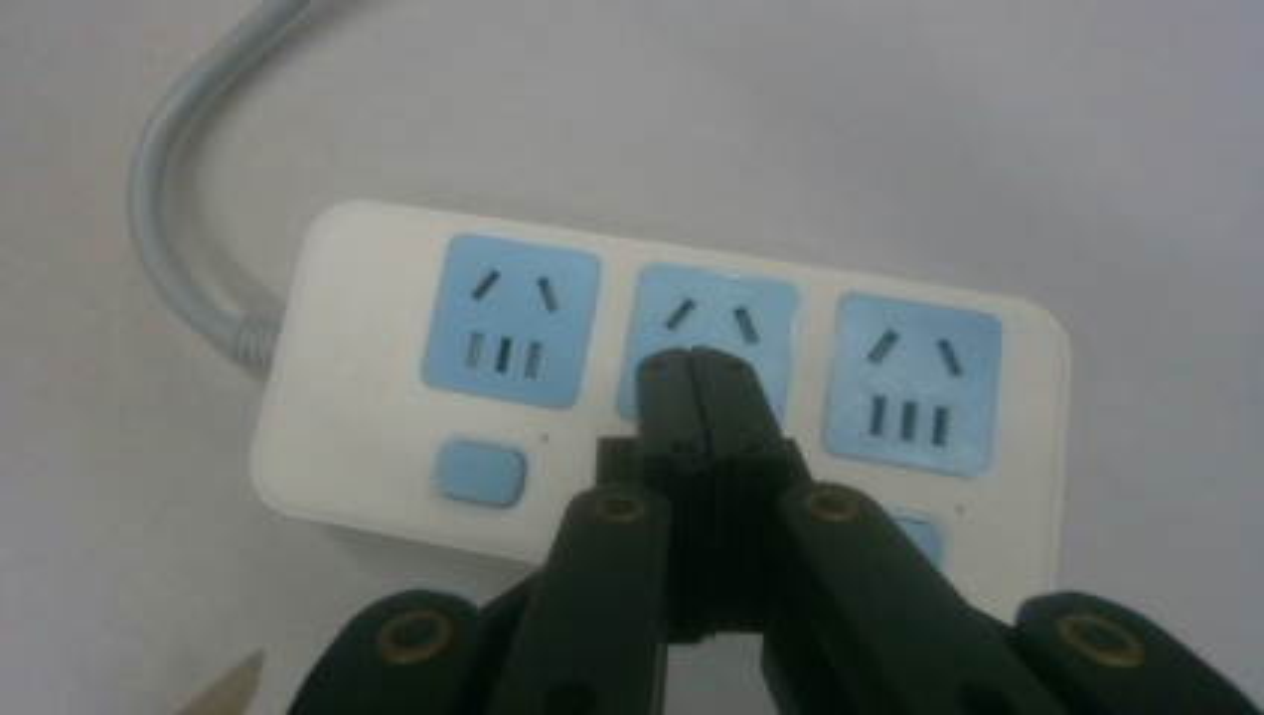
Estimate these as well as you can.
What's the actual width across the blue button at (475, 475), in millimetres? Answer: 12 mm
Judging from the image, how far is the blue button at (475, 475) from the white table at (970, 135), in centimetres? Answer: 15.2 cm
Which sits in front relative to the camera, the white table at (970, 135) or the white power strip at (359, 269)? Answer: the white power strip
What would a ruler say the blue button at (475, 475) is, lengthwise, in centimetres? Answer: 1.8 cm
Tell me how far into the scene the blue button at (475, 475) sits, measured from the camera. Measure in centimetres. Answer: 13.1 cm
